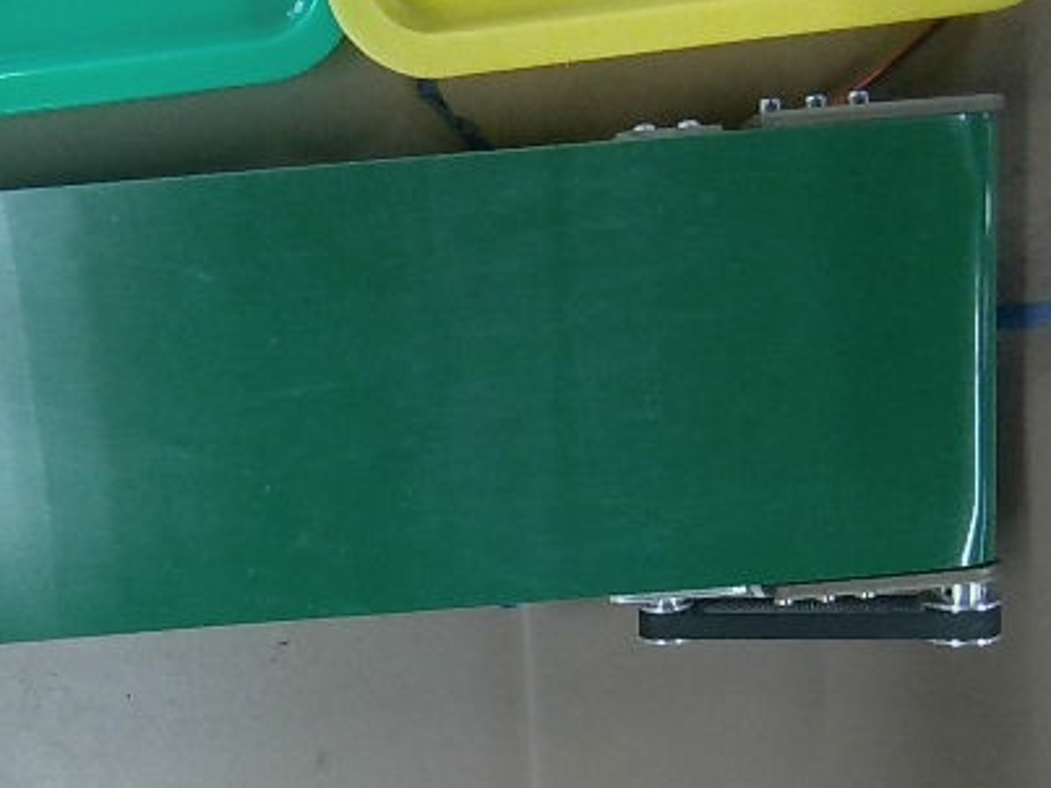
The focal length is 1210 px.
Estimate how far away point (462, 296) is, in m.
0.391
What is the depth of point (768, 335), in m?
0.394
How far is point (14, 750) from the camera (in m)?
0.495
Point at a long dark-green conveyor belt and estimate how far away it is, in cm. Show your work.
Location: (666, 371)
Edge pixels: (294, 169), (319, 615)
Span in the image = sqrt((319 - 294)**2 + (615 - 169)**2) = 447 px
Physical span ~ 14.6 cm
Distance from the camera = focal length * physical span / span in the image = 1210 * 14.6 / 447 = 39.5 cm
